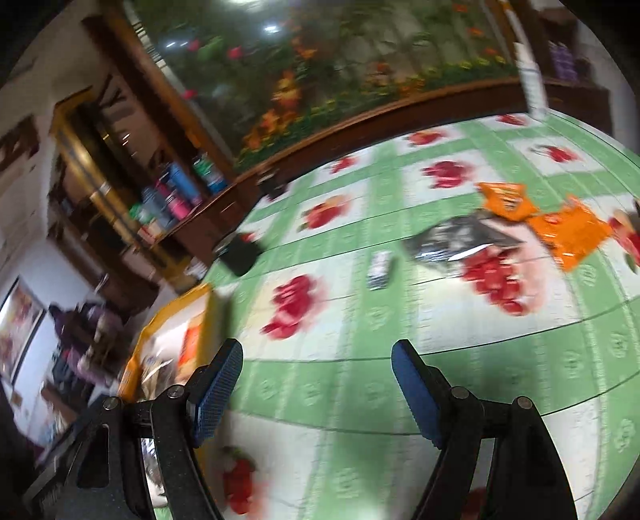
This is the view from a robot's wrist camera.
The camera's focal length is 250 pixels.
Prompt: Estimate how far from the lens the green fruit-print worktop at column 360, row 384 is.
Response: 6.8 in

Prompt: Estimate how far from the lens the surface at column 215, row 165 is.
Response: 50.8 in

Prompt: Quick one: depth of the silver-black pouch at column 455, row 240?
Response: 7.3 in

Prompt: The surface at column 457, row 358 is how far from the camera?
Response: 5.7 in

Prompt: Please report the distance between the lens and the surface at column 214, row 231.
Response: 57.7 in

